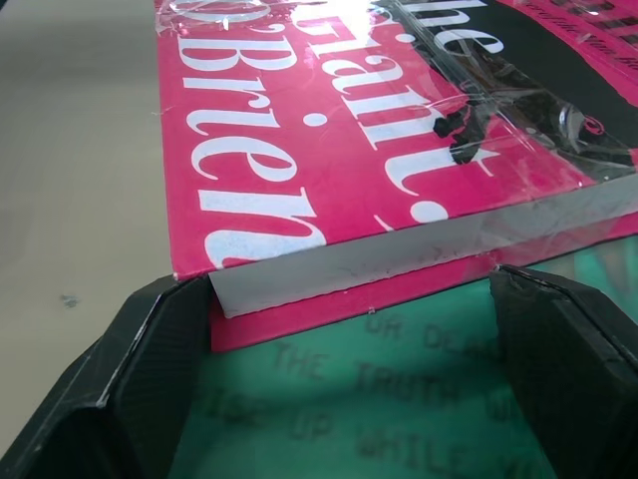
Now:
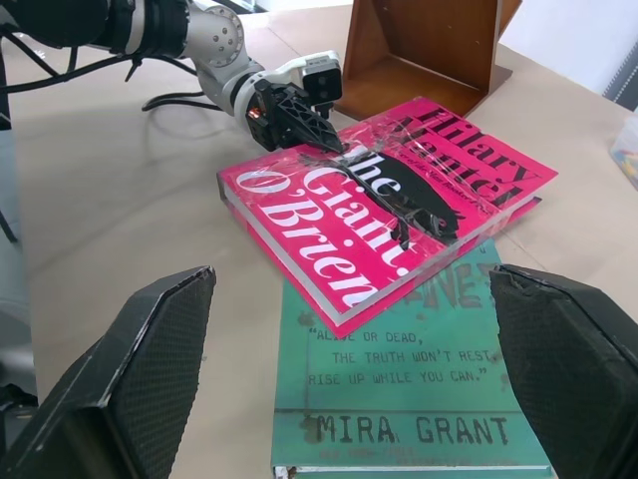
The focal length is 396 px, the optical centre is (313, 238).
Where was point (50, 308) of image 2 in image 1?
out of view
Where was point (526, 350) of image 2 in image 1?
on the gripper
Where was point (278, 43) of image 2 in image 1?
out of view
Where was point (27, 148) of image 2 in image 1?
[40, 20]
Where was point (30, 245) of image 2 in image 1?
out of view
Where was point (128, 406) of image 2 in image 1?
on the gripper
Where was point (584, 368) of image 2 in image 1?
on the gripper
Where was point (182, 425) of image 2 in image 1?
on the gripper
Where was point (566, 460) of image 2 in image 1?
on the gripper
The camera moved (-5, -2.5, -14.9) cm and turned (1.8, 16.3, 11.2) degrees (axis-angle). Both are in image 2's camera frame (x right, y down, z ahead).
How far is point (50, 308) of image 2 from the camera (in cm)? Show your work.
Same point in image 1: out of view, so can't triangulate
Depth ≈ 28.4 cm
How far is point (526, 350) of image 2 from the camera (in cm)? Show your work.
Same point in image 1: it moves with the camera, so can't triangulate
Depth ≈ 8.2 cm
